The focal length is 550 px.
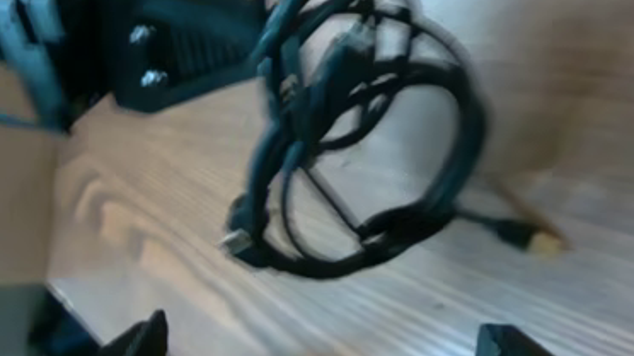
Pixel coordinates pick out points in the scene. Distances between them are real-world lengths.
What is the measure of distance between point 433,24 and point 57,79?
0.762 ft

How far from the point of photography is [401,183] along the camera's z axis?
1.234 feet

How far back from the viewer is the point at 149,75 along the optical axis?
0.765 ft

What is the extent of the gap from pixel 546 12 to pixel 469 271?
0.158 meters

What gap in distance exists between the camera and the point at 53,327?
2160mm

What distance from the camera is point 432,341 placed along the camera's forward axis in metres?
0.360

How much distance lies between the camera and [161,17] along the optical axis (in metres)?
0.215

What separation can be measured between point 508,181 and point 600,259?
64 millimetres

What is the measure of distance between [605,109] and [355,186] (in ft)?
0.595

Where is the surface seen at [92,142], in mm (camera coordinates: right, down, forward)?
(-315, -51, 782)

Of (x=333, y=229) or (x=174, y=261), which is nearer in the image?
(x=333, y=229)

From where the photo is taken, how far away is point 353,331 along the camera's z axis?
41.2 centimetres

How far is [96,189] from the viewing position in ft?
2.525

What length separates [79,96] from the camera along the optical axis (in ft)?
0.763

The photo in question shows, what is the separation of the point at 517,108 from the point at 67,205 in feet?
2.428

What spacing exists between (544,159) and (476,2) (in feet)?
0.345

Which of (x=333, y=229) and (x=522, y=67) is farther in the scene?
(x=333, y=229)

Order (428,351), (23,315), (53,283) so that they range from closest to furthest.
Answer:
1. (428,351)
2. (53,283)
3. (23,315)

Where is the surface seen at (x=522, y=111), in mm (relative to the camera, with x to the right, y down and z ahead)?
(117, -38, 310)

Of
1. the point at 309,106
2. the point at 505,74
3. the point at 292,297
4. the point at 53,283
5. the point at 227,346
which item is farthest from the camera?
the point at 53,283

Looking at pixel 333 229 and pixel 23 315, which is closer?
pixel 333 229

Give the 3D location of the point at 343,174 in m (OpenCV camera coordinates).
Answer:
(0.020, -0.003, 0.416)

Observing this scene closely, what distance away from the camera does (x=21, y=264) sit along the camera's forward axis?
0.902 m
